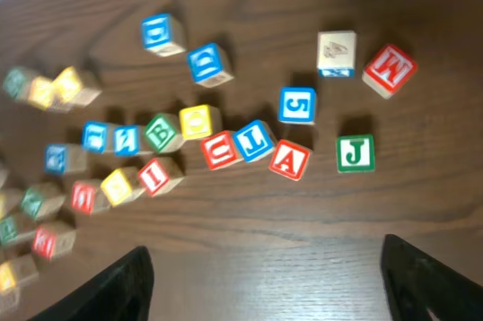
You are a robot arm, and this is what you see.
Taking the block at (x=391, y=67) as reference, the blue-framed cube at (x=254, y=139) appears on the left side in the photo.
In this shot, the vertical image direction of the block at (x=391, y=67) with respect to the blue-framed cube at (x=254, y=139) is up.
